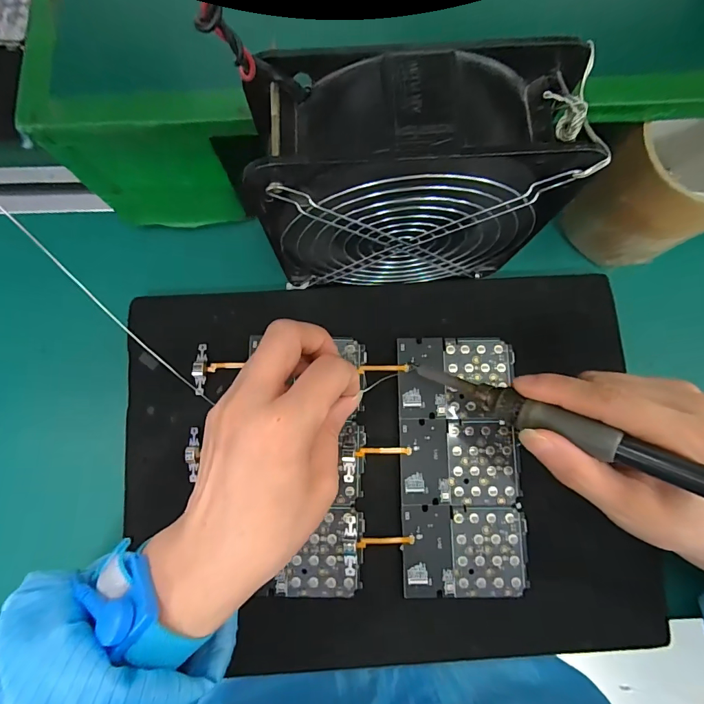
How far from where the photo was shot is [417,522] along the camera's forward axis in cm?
26.1

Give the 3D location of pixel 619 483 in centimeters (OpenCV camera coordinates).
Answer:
(12.7, 6.3, 19.0)

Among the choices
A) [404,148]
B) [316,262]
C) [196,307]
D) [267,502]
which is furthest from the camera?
[196,307]

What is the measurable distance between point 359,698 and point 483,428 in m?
0.193

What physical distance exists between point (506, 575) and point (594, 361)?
165 millimetres

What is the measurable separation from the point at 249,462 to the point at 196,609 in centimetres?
6.9

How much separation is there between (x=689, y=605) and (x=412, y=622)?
0.184 meters

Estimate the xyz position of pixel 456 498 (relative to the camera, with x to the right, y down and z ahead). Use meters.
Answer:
(0.069, 0.097, 0.263)

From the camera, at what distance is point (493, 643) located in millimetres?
298

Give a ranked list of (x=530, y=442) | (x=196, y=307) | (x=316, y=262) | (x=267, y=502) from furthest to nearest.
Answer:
(x=196, y=307) > (x=316, y=262) > (x=530, y=442) > (x=267, y=502)

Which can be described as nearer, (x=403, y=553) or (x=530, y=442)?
(x=530, y=442)

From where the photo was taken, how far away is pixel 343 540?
25.8 centimetres

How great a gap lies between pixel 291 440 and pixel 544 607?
0.826 feet

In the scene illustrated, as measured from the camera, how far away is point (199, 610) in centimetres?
17.5

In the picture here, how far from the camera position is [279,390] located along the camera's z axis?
188 mm

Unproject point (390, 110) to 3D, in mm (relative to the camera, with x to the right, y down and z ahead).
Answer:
(15, -95, 158)

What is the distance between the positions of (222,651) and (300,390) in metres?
0.142

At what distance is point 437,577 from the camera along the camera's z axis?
255 millimetres

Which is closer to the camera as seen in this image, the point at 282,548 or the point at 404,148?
the point at 404,148

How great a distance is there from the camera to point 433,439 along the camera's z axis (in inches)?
10.61

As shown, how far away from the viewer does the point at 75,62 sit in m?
0.213

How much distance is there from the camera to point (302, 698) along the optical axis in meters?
0.264
